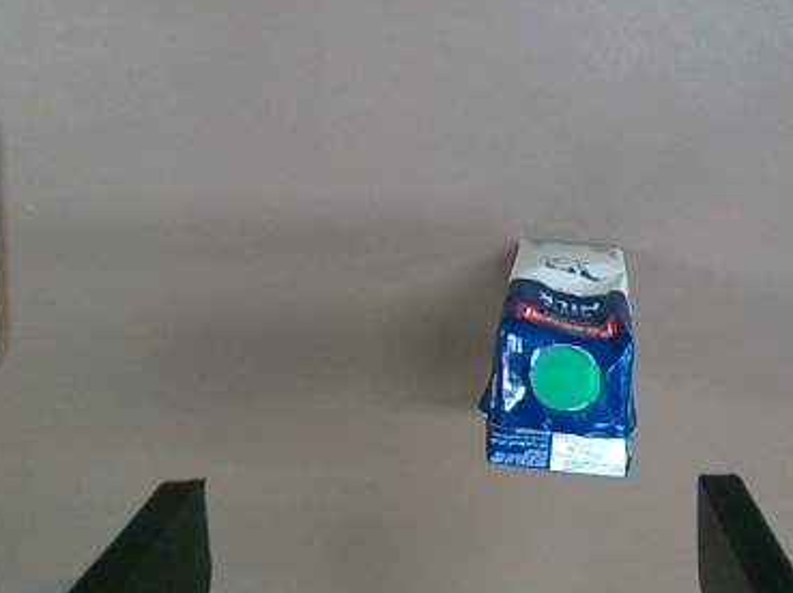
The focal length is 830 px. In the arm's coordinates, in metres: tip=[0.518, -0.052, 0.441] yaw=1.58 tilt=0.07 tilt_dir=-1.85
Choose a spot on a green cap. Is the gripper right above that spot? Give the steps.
Green cap: at (568, 379)
Going straight down, the gripper lands at: (531, 212)
Error right in the picture ≈ 0.024 m
Error up in the picture ≈ -0.056 m
Picture right, in the arm's axes = (cos(yaw), sin(yaw)) = (cos(1.58), sin(1.58)) = (-0.009, 1.000)
Picture up, in the arm's axes = (-sin(yaw), cos(yaw)) = (-1.000, -0.009)
Move = error right · picture right + error up · picture up = 0.024 · (-0.009, 1.000) + (-0.056) · (-1.000, -0.009) = (0.056, 0.025) m
Goal = tip + move = (0.518, -0.052) + (0.056, 0.025) = (0.574, -0.027) m
Length of the move = √(0.056² + 0.025²) = 0.061 m
Lined up (within 0.02 m)? 0.061 ≥ 0.02, so no
